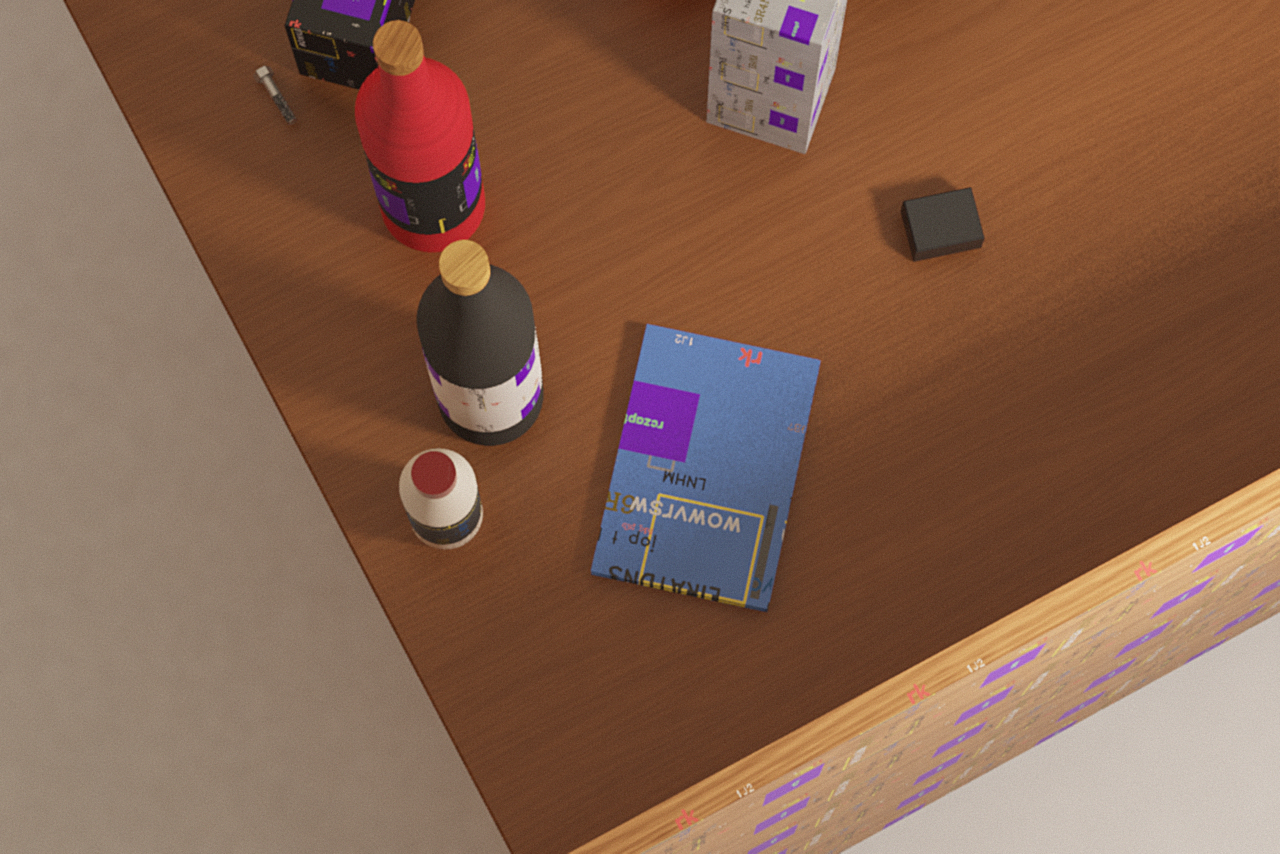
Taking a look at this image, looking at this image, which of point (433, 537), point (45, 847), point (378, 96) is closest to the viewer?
point (378, 96)

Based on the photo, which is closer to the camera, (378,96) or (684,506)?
(378,96)

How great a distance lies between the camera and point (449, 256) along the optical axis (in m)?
1.73

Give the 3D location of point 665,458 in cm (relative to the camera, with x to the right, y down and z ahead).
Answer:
(1.8, 2.2, 199.7)

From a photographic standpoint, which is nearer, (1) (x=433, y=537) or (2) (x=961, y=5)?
(1) (x=433, y=537)

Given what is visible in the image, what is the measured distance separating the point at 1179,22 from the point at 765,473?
46.3 cm

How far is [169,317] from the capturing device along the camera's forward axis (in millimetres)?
2694

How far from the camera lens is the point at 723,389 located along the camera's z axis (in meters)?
2.01

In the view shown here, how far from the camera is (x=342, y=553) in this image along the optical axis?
8.647 feet

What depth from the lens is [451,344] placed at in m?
1.81

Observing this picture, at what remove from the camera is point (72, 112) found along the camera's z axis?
9.012ft

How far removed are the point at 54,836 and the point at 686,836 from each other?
1.02 m

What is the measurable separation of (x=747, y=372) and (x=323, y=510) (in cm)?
74.3

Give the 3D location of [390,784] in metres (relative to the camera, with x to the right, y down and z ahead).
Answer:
(-0.227, 0.325, 2.581)

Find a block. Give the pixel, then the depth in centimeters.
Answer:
[942, 224], 202.8 centimeters

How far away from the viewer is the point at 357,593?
2626mm

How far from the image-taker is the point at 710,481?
199.3cm

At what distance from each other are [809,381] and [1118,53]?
1.126 feet
